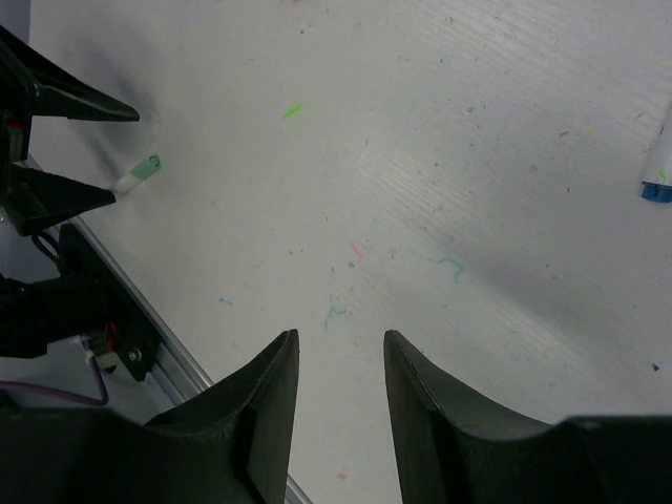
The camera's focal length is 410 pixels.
Roughly how far is point [9, 236] from point [374, 141] in the actual scene, in cm? Answer: 63.0
Quick one: depth of point [595, 408], in cm? Answer: 19.0
Work out how far point [420, 60] is from the camera's viewpoint. Measure in cm. Answer: 20.9
